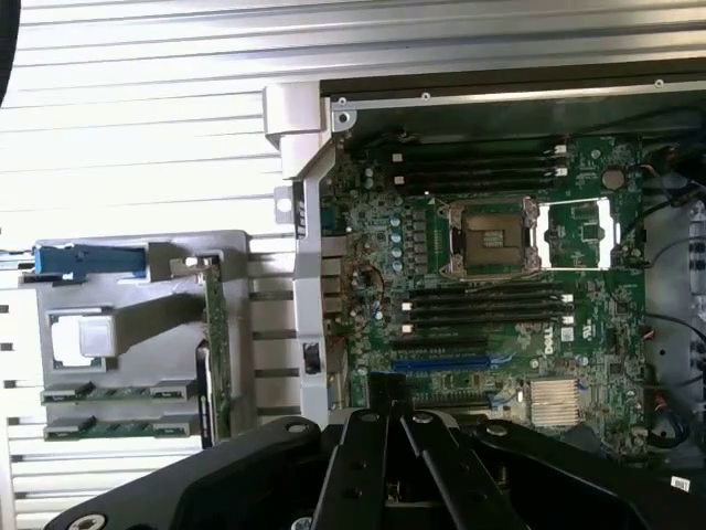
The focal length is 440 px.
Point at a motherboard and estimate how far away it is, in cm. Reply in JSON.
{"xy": [491, 287], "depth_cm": 40.7}
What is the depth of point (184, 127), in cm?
43.1
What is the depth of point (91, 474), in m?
0.451
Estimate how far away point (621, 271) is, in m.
0.403
